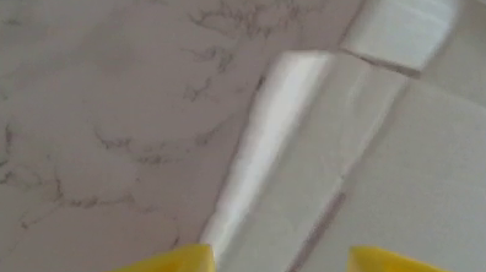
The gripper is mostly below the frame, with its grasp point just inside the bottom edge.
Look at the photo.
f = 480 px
> find the forward offset of the paper box near (476, 185) from the fingertips along the gripper's axis
Answer in cm. Roughly is fine.
That'd be 8 cm.
> What left-right shift would put the TCP in line with the paper box near (476, 185) (cm)? Roughly is fine.
Maybe 7 cm to the right.
